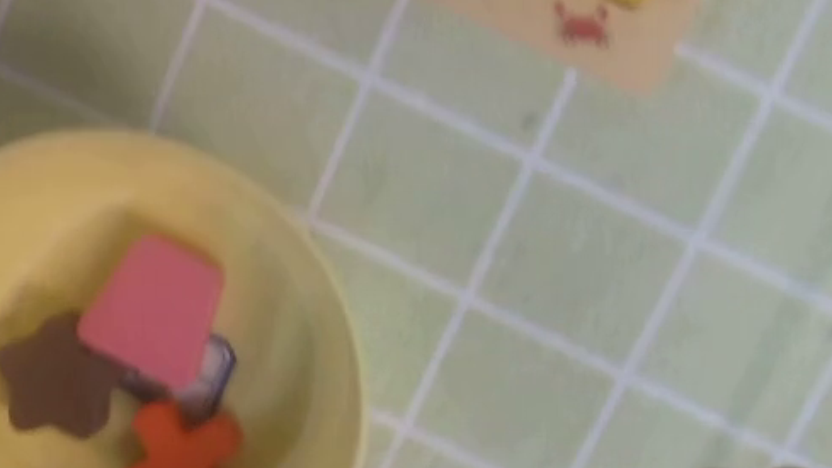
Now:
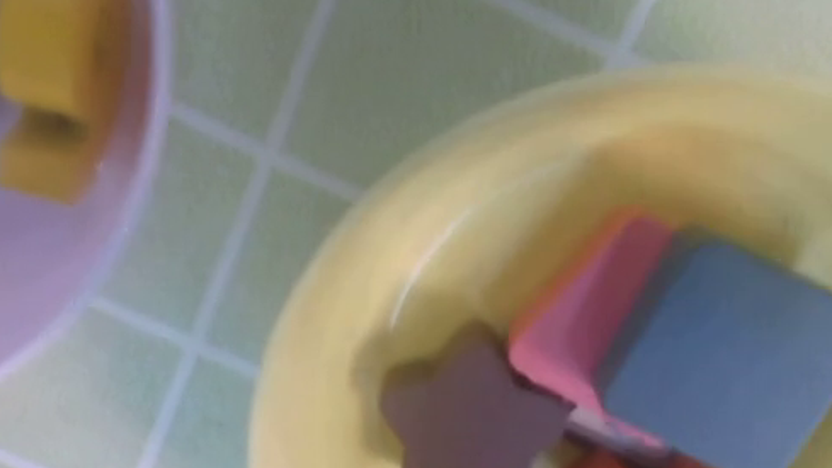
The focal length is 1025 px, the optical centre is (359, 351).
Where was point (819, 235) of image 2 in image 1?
[270, 250]
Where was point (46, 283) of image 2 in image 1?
out of view
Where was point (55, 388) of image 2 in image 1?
out of view
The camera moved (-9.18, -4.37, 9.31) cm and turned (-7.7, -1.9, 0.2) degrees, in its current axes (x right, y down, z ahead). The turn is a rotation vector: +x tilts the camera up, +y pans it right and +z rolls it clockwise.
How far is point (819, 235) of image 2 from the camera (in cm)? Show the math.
In image 1: (270, 250)
Lens distortion: small
Without the rotation = (270, 250) rotated by (7.7, 1.9, -0.2) degrees = (302, 109)
Disparity in x = 302 - 819 = -517 px
Pixels from centre = 302 - 359 = -57 px
Depth = (focal length * move right - pixels from centre * move ahead) / disparity = (1025 * (-9.18) - (-57) * 9.31) / (-517) = (-9409.5 - (-530.67)) / (-517) = -8878.83 / (-517) = 17.2 cm
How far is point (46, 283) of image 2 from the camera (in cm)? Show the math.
In image 1: out of view, so can't triangulate
Depth ≈ 17.4 cm
